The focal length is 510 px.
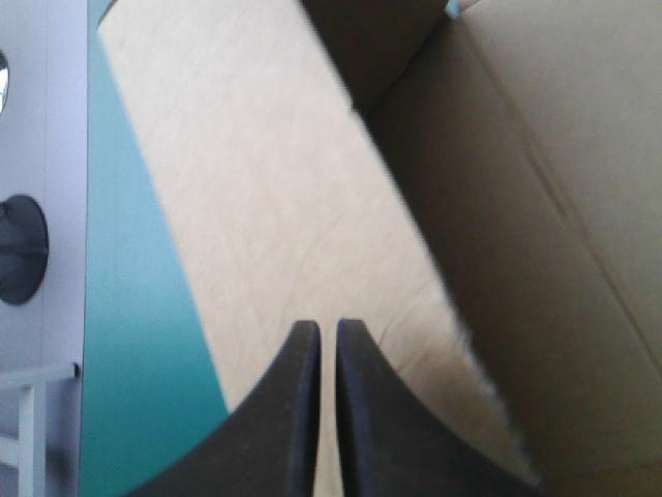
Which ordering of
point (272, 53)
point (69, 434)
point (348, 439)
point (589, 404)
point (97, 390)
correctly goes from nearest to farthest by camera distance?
1. point (348, 439)
2. point (272, 53)
3. point (589, 404)
4. point (97, 390)
5. point (69, 434)

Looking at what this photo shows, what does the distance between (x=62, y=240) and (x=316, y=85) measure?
2000 millimetres

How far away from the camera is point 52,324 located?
6.264 feet

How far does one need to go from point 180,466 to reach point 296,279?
3.86 inches

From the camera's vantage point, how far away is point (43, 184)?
2004mm

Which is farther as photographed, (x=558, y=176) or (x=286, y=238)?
(x=558, y=176)

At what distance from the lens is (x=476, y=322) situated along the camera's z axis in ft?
1.004

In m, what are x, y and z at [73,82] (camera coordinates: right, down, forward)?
(-0.947, -0.528, 1.935)

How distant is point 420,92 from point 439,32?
0.128 ft

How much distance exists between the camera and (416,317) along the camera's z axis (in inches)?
5.36

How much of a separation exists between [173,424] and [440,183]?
1.040ft

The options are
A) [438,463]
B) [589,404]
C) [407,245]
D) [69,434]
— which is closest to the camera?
[438,463]

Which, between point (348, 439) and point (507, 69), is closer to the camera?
point (348, 439)

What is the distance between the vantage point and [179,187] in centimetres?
19.6

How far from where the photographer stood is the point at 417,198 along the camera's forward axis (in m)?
0.331

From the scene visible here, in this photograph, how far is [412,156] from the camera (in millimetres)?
335

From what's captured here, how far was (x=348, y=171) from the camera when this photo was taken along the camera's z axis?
153 millimetres

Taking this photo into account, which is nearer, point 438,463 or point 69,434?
point 438,463

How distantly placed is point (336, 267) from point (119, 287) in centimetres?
41.9

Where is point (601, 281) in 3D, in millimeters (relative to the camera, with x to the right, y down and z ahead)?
(144, 31, 271)

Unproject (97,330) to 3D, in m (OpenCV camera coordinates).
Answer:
(-0.234, 0.110, 0.527)

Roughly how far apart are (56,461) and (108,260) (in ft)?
5.604

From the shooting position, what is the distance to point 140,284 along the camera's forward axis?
494 mm
